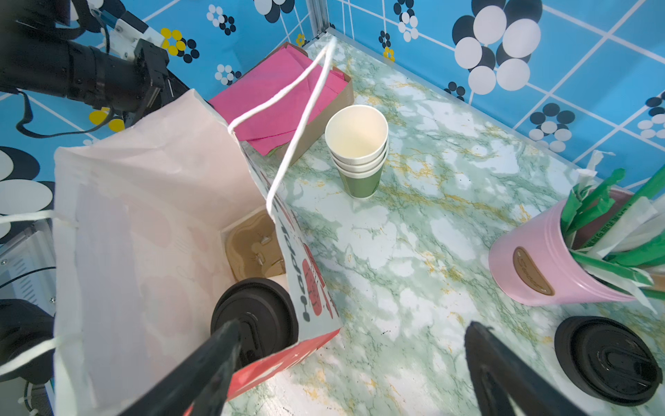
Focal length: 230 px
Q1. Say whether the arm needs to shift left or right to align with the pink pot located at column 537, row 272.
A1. right

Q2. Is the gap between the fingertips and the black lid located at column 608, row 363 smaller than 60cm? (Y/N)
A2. Y

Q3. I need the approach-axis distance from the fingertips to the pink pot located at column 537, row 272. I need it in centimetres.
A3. 14.7

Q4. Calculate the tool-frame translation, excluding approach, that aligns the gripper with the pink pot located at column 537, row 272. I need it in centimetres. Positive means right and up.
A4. (22.0, -9.9)

